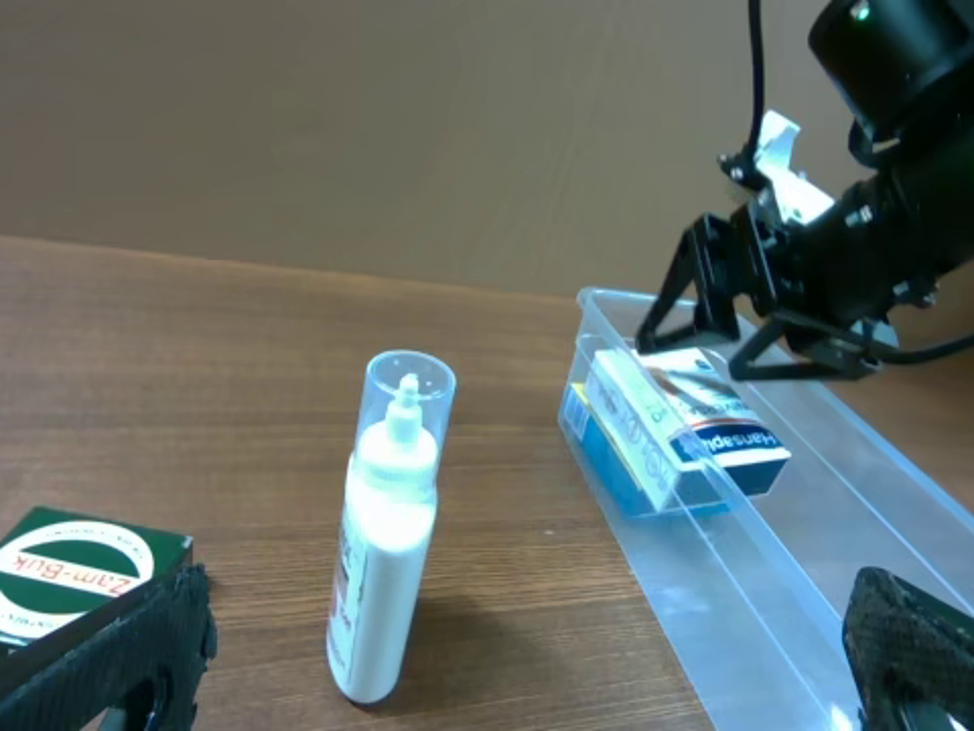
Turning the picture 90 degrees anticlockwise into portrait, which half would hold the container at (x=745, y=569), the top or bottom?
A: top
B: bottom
A
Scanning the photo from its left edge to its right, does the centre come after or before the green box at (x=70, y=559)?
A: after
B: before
A
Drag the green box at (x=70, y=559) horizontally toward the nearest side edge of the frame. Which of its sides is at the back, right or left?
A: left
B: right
B
